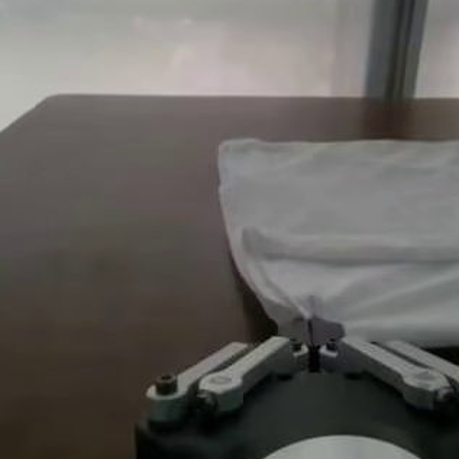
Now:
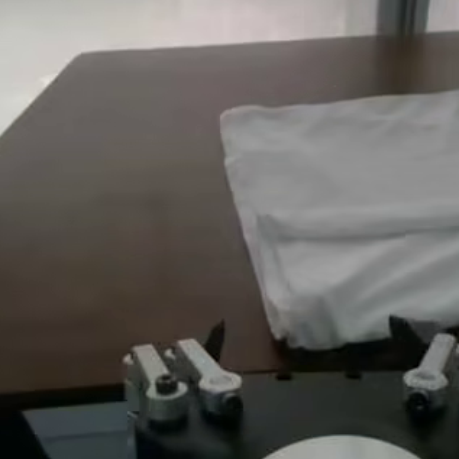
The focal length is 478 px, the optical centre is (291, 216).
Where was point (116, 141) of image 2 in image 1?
[76, 186]
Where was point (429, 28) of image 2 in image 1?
[417, 94]
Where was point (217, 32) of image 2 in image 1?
[203, 87]
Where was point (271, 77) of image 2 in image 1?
[255, 131]
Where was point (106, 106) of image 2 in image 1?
[72, 150]
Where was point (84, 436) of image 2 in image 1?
out of view
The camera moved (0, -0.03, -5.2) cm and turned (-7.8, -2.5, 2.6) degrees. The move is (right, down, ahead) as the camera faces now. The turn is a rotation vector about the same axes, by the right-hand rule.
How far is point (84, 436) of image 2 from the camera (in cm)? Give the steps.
Same point in image 1: out of view, so can't triangulate
Depth ≈ 101.3 cm
